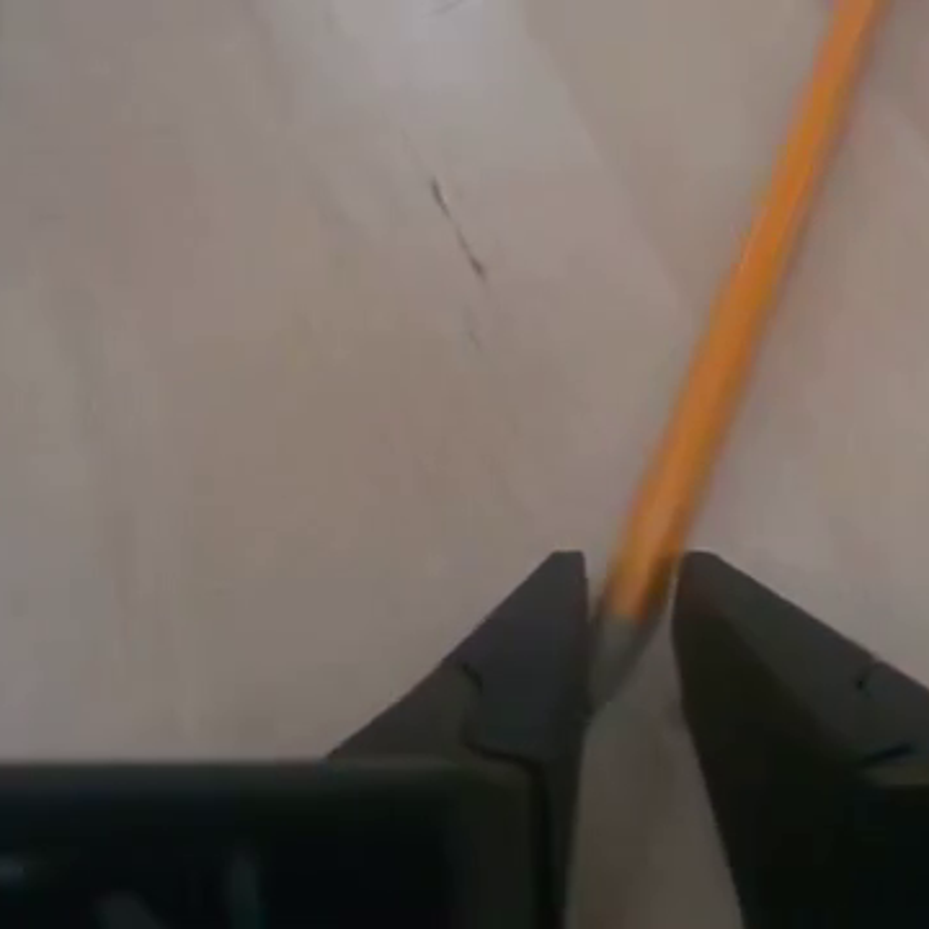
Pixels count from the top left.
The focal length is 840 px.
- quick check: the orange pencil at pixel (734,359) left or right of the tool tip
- The answer is right.
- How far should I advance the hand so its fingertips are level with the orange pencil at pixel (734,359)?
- Still 1.1 in.
